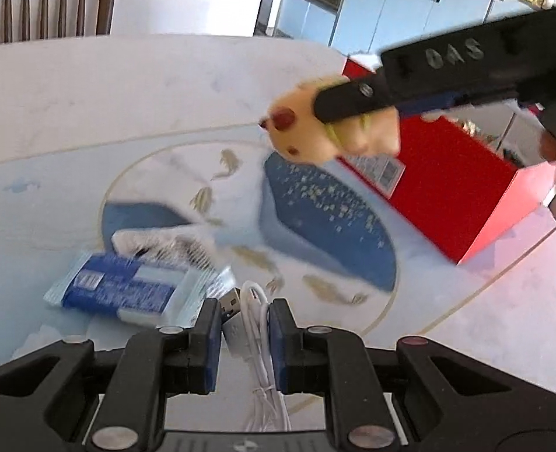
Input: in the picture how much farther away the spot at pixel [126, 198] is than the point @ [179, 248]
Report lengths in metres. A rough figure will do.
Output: approximately 0.05 meters
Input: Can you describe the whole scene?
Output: A light-coloured tabletop fills most of the view, with a blue-and-white packet on the left and a red box on the right. A rounded orange-tan object sits near the box, and a thin white cable-like item is at the bottom centre. Dark gripper parts show along the bottom edge, and another dark bar reaches in from the upper right.
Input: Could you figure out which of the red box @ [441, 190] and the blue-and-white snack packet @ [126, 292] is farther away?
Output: the red box
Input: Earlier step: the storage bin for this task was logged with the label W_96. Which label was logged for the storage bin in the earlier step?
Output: The storage bin was logged with the label W_96.
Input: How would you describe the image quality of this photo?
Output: The image is somewhat soft and grainy, with purplish fringes along many edges.
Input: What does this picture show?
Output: A robot gripper is over a pale table holding a blue-and-white packet, a white cable, a red box and a rounded orange-tan object.
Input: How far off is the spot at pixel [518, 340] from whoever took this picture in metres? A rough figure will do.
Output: approximately 0.33 meters
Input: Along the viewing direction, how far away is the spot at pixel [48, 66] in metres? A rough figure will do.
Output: approximately 0.48 meters
